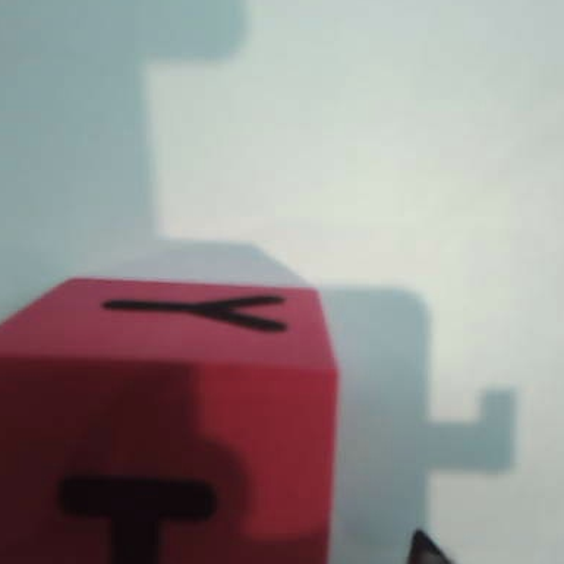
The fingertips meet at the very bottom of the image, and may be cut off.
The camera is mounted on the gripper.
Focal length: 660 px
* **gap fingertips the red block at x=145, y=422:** 2.5 centimetres
